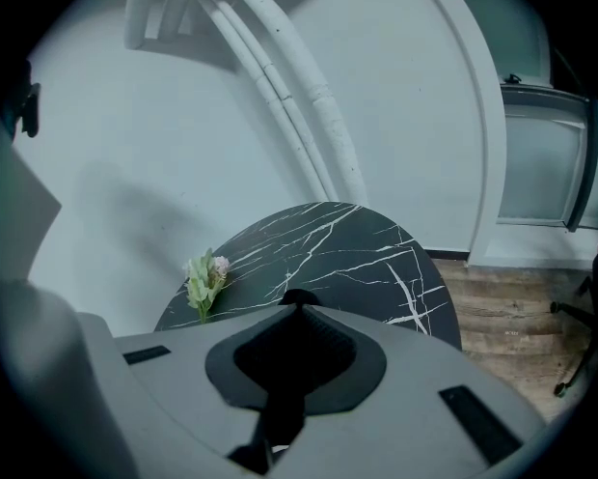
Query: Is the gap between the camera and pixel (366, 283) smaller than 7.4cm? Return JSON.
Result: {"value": false}
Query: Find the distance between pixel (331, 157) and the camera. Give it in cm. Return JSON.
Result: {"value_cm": 52.5}
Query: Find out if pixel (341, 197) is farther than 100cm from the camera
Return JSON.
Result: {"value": false}
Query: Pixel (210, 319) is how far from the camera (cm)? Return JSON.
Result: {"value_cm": 27.1}
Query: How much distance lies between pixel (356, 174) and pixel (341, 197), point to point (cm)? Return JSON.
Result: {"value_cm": 14.2}
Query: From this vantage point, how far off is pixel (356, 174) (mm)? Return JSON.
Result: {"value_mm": 506}
